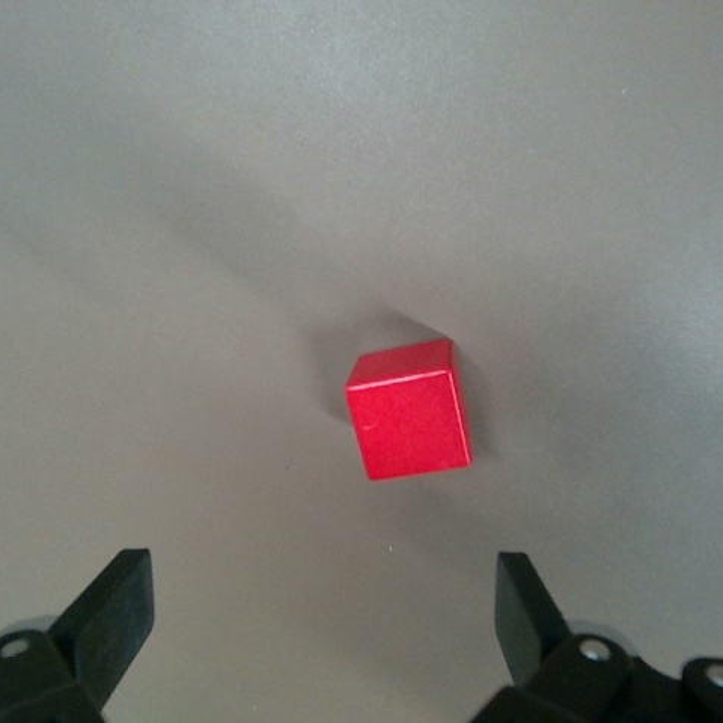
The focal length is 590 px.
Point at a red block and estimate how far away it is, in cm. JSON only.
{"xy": [405, 398], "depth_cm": 25.5}
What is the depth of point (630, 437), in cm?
29.8
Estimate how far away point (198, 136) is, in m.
0.283
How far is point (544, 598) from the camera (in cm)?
12.6
